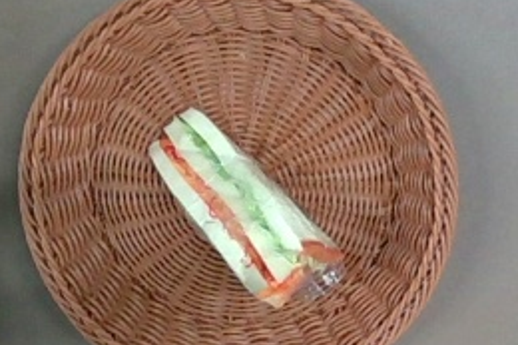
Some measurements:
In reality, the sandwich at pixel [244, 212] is 5.3 centimetres wide.
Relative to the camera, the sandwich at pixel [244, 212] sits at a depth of 47.6 centimetres.
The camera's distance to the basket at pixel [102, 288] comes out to 55.8 centimetres.
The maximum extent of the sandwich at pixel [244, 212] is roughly 16.5 centimetres.
